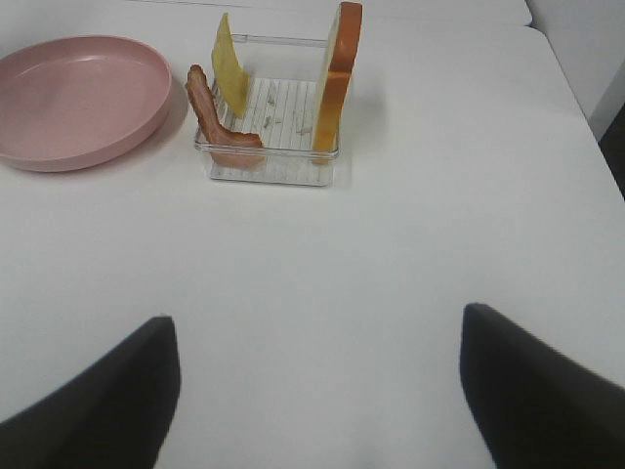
Let me know the depth of point (607, 227). Use millimeters.
Answer:
454 millimeters.
I want the one farther from the camera, point (185, 168) or point (557, 385).
Answer:
Point (185, 168).
How far into the scene is point (545, 384), counting from the camera in millimeters?
Answer:
83 millimeters.
Figure out whether point (364, 400) or point (522, 388) is nearer the camera.
Answer:
Point (522, 388).
